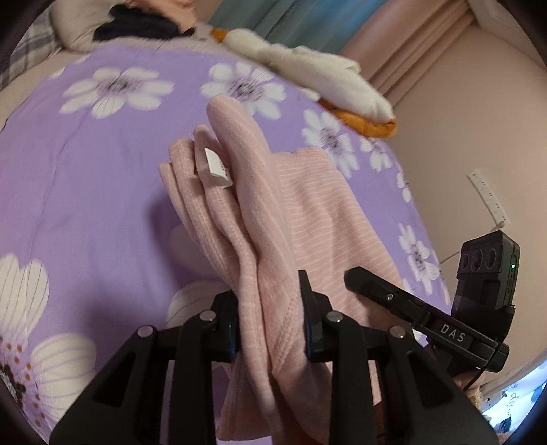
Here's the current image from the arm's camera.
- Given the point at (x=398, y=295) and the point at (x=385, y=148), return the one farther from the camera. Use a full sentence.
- Comparing the point at (x=398, y=295) with the point at (x=385, y=148), the object at greater depth is the point at (x=385, y=148).
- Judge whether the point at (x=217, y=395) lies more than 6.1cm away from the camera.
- Yes
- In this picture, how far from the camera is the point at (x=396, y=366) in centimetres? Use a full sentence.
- The depth of the point at (x=396, y=366) is 4.9cm.
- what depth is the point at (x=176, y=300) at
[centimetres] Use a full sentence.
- The depth at the point at (x=176, y=300) is 15.9cm.
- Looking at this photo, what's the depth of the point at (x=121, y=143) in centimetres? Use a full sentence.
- The distance from the camera to the point at (x=121, y=143) is 21.4cm.
